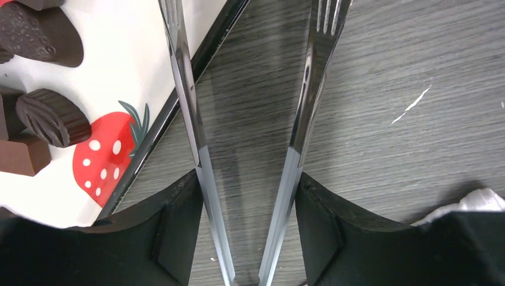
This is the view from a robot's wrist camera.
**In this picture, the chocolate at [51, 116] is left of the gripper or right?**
Left

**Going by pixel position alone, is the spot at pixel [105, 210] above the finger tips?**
No

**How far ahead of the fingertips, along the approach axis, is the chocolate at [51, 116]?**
0.014 m

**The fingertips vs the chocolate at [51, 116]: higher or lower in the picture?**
Lower

